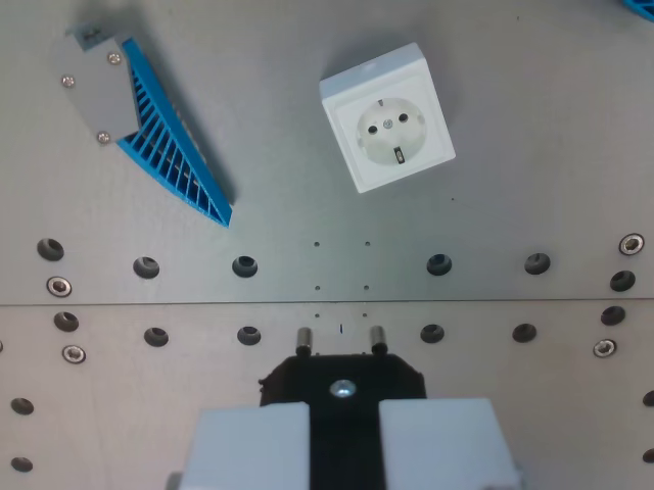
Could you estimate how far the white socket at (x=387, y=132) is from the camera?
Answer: 0.367 m
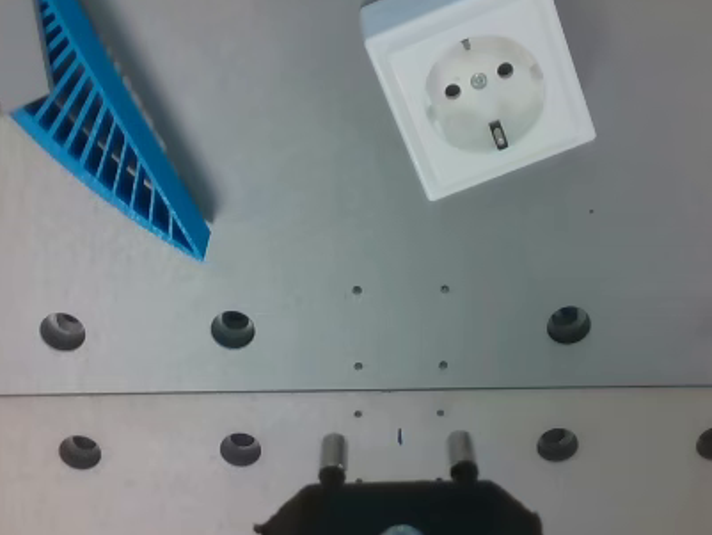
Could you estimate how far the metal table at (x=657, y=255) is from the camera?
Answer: 0.433 m
